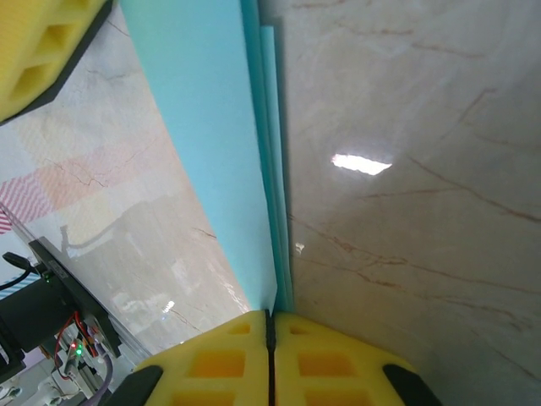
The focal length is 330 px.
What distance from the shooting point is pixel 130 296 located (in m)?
0.207

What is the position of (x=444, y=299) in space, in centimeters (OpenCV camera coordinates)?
(2.9, 1.5, 5.4)

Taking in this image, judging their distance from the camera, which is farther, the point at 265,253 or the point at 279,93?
the point at 265,253

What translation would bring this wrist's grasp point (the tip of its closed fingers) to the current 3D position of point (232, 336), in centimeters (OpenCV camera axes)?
(-0.9, -0.5, -1.8)

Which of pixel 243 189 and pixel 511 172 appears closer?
pixel 511 172

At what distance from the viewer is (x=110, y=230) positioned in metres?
0.168

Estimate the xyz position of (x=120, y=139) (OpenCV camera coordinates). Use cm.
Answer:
(-4.8, -2.1, 11.0)

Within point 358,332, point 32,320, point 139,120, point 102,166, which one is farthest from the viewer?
point 32,320

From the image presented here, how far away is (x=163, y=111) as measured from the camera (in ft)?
0.269

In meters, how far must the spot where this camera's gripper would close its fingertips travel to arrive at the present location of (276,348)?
0.024

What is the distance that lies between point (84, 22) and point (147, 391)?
7.4 cm

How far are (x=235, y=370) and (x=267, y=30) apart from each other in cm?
6.6

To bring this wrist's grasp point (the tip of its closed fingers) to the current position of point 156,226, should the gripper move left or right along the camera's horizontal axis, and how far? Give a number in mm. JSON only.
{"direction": "left", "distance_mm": 42}

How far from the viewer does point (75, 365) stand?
36.8cm

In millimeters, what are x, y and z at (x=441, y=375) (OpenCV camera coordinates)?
(33, 32, 62)

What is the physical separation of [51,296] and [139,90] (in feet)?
1.132

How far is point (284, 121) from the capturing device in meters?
0.059

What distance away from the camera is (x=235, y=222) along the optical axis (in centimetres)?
8.1

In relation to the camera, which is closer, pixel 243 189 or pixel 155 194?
pixel 243 189

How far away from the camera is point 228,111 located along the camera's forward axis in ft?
0.211

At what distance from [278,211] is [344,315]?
27mm

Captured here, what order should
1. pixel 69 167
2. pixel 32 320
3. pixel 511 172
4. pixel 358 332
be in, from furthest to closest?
pixel 32 320, pixel 69 167, pixel 358 332, pixel 511 172

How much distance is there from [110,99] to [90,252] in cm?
16.1

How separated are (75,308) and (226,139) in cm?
36.7

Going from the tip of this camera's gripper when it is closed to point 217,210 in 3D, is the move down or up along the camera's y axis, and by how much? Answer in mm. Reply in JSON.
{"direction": "up", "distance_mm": 34}

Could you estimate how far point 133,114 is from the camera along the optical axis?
0.314 feet

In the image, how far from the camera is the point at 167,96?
3.04 inches
